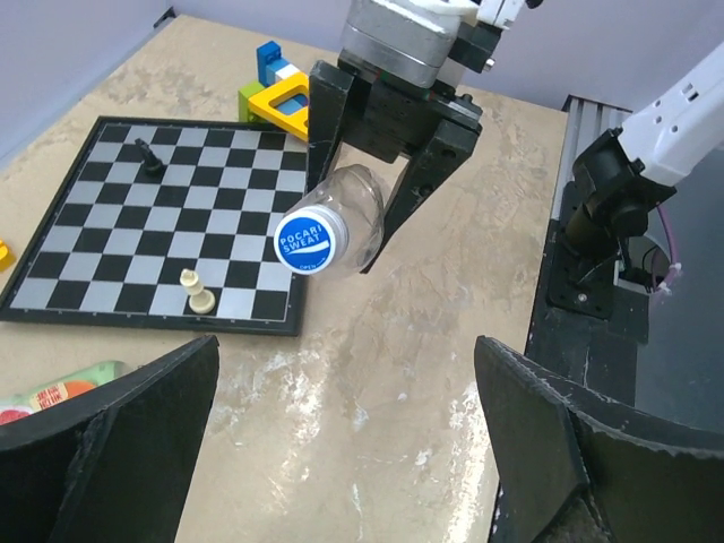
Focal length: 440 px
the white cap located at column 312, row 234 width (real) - 4 centimetres
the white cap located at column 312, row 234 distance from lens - 20 centimetres
